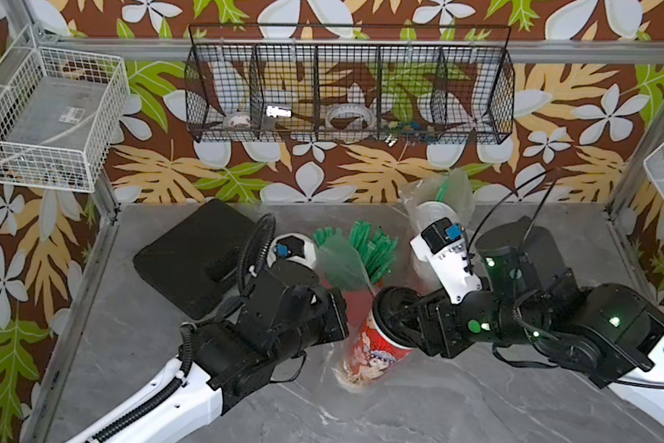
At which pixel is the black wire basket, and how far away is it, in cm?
(422, 82), 98.3 cm
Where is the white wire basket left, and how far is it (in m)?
(46, 115), 0.868 m
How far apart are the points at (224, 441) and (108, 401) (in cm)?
22.6
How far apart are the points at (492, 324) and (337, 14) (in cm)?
62.7
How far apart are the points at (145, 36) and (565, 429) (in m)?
1.007
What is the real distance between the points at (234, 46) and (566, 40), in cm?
59.0
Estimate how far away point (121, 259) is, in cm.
114.9
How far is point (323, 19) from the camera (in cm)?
92.0
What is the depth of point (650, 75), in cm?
101.2
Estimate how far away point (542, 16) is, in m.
0.918
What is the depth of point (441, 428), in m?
0.906
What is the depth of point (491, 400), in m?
0.935
